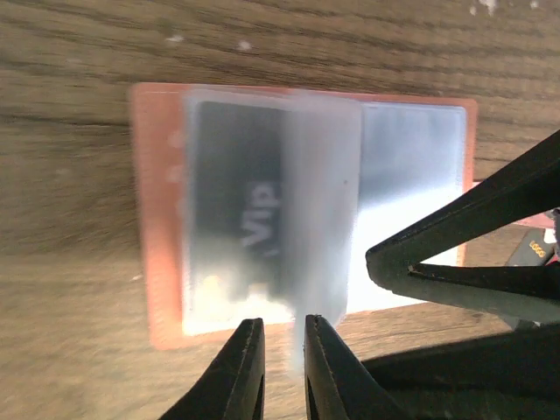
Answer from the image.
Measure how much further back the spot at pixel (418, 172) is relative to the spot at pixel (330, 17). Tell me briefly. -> Estimated 2.3 centimeters.
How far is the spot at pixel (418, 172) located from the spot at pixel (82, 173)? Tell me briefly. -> Around 14.4 centimeters.
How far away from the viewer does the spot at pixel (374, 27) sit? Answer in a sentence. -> Its depth is about 14.8 centimeters.
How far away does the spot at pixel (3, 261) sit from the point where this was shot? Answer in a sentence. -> It's 12.2 centimeters away.
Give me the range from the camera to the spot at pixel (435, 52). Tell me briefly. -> Close to 15.9 centimeters.
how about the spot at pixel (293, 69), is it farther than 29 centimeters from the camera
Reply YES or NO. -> NO
